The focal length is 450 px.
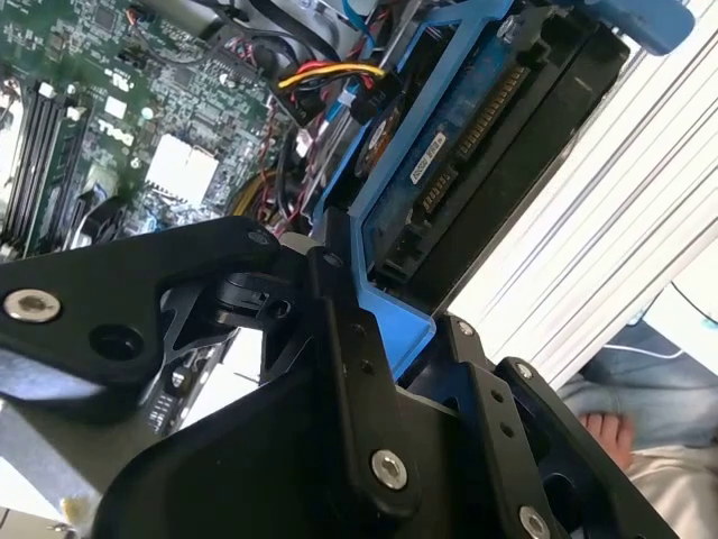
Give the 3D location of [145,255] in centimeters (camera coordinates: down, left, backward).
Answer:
(-0.2, 4.0, -8.3)

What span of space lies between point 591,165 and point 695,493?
64.4 cm

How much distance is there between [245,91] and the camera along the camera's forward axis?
323mm

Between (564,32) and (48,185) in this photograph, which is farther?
(48,185)

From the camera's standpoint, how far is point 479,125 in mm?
103

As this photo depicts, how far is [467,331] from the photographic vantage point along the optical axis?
0.12m

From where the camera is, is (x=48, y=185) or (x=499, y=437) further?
(x=48, y=185)

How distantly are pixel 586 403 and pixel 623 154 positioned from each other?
0.58m

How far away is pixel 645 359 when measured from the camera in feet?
2.50

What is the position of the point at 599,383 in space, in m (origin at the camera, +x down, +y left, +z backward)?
(0.213, -0.449, -0.819)

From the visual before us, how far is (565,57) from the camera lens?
9.5 centimetres

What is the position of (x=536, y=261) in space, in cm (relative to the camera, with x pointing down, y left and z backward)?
(-0.7, -17.1, -42.3)

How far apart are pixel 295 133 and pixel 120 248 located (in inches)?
8.84

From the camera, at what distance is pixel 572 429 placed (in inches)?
3.86

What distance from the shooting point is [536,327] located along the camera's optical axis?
0.46 metres

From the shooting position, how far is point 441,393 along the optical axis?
0.342ft

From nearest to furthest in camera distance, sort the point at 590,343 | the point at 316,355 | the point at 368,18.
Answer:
1. the point at 316,355
2. the point at 368,18
3. the point at 590,343

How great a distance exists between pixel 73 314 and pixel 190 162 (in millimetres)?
305

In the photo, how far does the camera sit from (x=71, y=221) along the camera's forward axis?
0.36 meters

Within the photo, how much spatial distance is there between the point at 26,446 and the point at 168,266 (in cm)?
3.5

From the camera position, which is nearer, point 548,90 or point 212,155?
point 548,90

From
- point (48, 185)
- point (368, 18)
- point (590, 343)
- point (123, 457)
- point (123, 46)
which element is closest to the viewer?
point (123, 457)

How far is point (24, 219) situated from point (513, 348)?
0.47m
